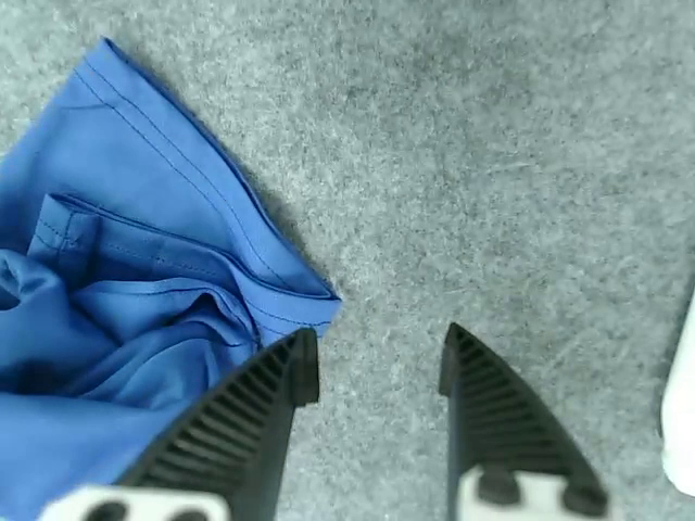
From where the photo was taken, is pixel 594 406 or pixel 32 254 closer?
pixel 32 254

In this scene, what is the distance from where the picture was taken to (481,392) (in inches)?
4.08

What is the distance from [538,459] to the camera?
84 millimetres

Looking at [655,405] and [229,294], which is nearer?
[229,294]

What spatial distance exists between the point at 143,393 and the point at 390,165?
0.127 m

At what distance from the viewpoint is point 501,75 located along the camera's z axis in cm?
19.6

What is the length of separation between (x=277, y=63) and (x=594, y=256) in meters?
0.155

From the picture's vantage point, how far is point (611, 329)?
220 millimetres

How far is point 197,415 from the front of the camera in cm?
9.6

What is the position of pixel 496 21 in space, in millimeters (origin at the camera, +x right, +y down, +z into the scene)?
(59, -94, 192)

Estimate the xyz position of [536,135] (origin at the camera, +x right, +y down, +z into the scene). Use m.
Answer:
(0.078, -0.051, 0.200)

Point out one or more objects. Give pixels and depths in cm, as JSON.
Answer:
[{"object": "blue shirt", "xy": [119, 292], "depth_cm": 18.0}]

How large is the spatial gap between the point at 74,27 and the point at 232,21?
63 millimetres

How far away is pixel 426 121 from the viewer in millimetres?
200

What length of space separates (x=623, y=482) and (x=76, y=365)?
25.1cm

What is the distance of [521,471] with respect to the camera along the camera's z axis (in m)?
0.081

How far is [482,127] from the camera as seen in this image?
0.656 feet
